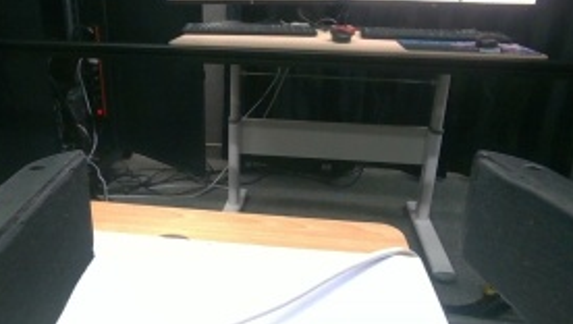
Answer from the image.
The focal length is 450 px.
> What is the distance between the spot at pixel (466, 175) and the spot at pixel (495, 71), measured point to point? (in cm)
About 133.3 cm apart.
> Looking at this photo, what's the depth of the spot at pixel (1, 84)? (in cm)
The camera is 142.8 cm from the spot at pixel (1, 84).
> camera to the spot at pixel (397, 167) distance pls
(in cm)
That's 241.8 cm.
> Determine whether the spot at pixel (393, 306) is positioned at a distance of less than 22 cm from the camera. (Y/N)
N
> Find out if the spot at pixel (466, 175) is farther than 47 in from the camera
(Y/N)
Y
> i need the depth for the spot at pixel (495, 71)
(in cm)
110.2 cm.
